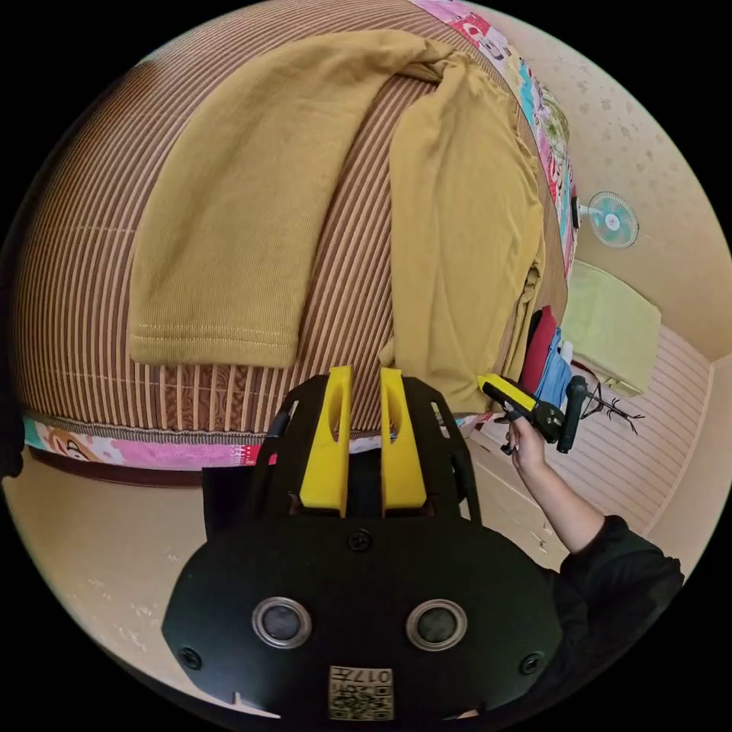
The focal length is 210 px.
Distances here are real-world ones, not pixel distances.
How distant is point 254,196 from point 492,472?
2557mm

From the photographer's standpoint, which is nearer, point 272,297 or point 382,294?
point 272,297

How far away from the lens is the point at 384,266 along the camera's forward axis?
0.205 m

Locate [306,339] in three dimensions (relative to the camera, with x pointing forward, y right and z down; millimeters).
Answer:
(189, -58, -30)

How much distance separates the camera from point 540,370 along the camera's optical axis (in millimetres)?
599

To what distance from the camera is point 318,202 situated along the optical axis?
139mm

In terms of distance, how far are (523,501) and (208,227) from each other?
2514mm

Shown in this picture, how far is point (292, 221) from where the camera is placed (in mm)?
136

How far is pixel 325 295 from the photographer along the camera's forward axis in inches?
7.21

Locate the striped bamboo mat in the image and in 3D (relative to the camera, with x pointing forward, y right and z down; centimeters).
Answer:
(343, 251), at (17.4, -2.5, -10.9)

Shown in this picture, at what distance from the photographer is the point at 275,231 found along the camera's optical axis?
0.133m

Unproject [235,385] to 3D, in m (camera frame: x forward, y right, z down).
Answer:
(0.165, -0.118, 0.011)

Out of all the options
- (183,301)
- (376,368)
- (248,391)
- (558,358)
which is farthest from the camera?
(558,358)

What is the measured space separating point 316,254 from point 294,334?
0.071 m

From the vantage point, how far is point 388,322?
0.773 feet

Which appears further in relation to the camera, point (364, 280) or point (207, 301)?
point (364, 280)

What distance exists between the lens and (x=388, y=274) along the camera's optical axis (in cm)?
21.1

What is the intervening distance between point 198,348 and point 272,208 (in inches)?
4.75
